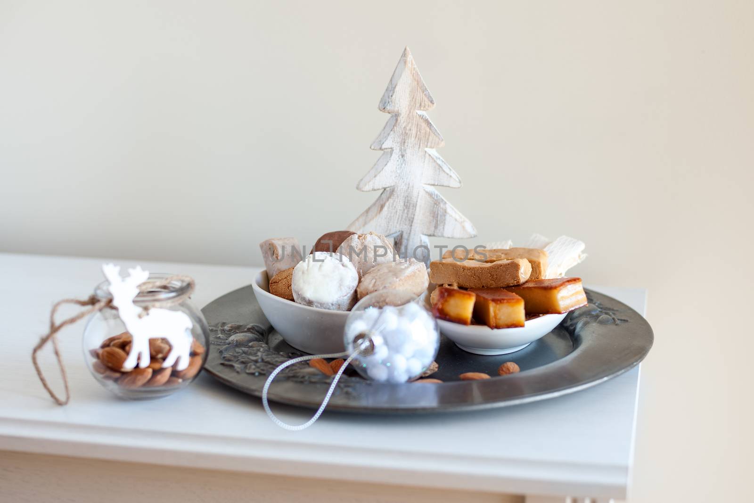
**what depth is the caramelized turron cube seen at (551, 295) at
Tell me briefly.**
0.652 metres.

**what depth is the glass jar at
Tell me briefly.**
0.567 metres.

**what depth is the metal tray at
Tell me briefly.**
0.655 metres.

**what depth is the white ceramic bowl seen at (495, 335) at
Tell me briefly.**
0.641 metres.

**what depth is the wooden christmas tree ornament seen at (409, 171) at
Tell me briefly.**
0.790 metres.

